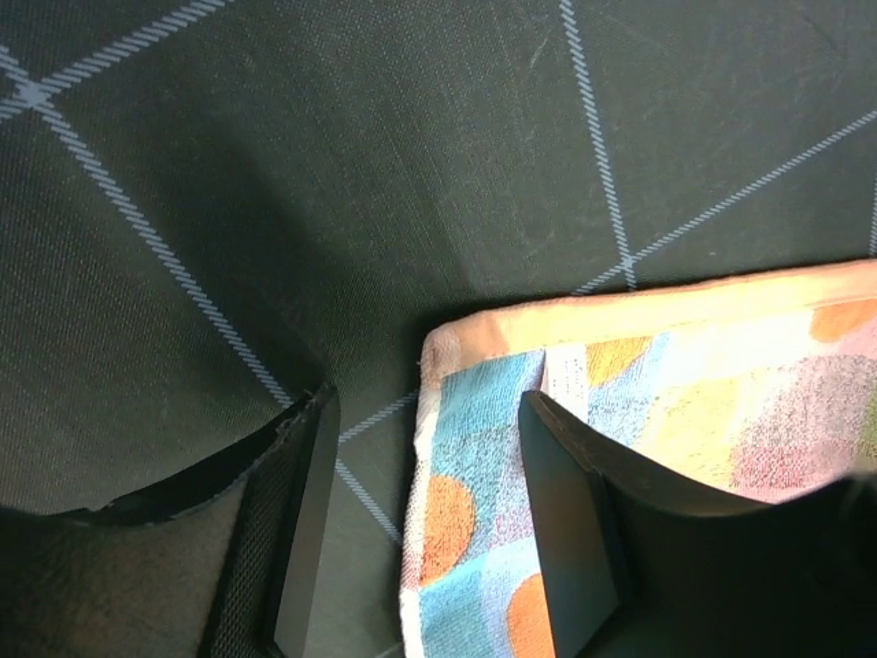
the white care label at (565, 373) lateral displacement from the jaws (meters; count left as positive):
-0.043
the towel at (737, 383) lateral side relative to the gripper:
right
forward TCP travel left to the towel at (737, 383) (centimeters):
3.7
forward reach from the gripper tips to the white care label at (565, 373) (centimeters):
1.7
